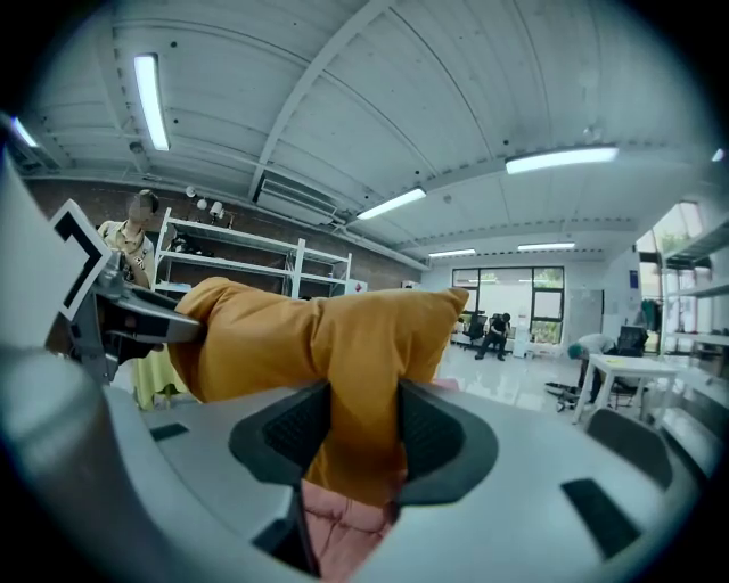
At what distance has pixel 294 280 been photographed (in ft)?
8.18

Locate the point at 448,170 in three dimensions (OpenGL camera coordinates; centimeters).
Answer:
(105.8, 159.1, -180.6)

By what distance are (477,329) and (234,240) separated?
5.85 meters

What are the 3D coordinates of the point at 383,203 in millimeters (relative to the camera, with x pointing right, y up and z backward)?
(246, 1262, -2220)

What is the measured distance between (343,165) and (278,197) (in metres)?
1.08

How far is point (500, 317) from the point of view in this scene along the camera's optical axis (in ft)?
12.68

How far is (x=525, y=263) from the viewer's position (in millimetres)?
3309

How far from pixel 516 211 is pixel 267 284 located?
448.5 cm

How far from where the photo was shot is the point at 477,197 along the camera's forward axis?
2212 millimetres

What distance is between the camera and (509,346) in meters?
3.85

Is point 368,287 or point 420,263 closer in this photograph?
point 368,287

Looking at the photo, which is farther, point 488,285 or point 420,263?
point 420,263

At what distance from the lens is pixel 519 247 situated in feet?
9.19

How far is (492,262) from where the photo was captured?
390.6cm

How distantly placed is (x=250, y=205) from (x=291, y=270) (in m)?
1.32

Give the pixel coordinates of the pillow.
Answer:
(332, 342)

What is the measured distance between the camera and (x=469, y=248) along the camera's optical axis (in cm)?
356.8

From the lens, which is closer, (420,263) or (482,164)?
(482,164)
